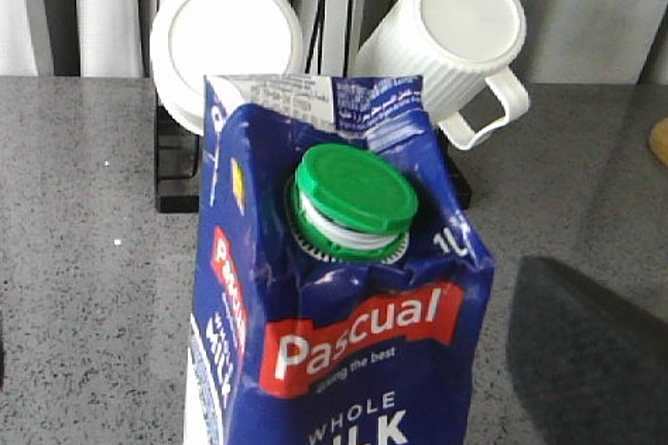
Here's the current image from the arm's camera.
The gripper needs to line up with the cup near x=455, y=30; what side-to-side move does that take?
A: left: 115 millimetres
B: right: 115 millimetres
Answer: B: right: 115 millimetres
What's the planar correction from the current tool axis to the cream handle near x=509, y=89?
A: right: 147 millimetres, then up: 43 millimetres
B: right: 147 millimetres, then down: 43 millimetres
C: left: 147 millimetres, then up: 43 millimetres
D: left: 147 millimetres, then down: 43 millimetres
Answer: B: right: 147 millimetres, then down: 43 millimetres
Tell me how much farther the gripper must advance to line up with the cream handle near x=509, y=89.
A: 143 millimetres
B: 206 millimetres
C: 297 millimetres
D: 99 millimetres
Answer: C: 297 millimetres
